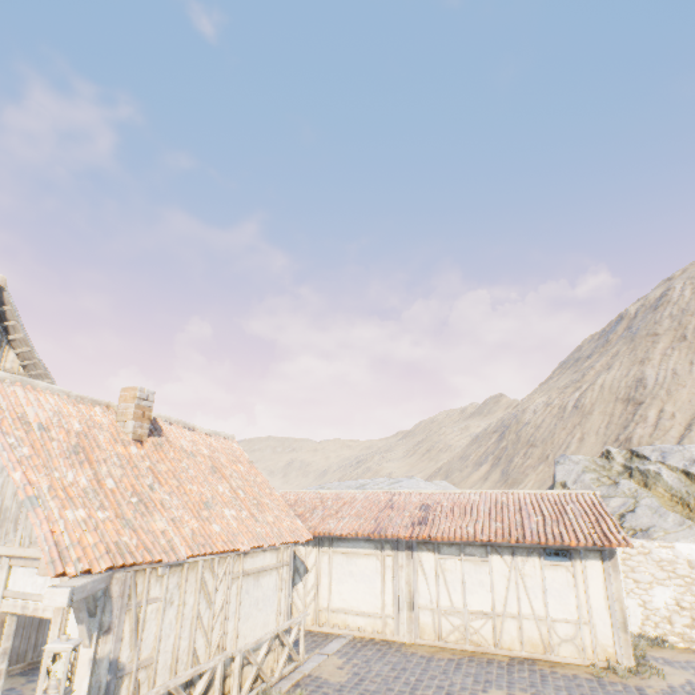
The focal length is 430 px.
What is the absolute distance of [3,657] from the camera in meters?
6.25

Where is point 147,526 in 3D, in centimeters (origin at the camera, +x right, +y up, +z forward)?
(-344, -310, 705)

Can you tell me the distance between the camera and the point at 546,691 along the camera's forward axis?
8.99 m

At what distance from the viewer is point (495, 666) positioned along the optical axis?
10.4 meters

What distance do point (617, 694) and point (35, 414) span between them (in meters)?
13.3

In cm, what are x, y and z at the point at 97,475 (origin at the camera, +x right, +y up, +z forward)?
(-436, -227, 723)

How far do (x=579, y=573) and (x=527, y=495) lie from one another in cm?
360

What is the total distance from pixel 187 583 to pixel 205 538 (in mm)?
892

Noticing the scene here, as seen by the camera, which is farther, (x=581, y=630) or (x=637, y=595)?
(x=637, y=595)

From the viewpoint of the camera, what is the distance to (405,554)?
13.0 m

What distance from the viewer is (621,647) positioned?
1048cm

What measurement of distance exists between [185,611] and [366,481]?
2568 centimetres

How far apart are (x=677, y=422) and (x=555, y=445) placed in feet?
42.8

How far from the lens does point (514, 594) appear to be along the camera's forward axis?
1169cm

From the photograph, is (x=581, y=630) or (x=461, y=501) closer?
(x=581, y=630)

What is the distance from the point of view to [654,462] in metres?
20.1

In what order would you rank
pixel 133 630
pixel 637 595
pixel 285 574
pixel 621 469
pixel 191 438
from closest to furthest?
pixel 133 630 → pixel 285 574 → pixel 191 438 → pixel 637 595 → pixel 621 469

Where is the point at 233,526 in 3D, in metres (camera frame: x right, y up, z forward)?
(-2.53, -4.02, 9.15)

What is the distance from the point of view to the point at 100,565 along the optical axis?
18.8 feet

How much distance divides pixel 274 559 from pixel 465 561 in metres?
5.95

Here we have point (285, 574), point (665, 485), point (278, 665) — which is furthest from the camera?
point (665, 485)

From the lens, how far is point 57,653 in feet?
14.9
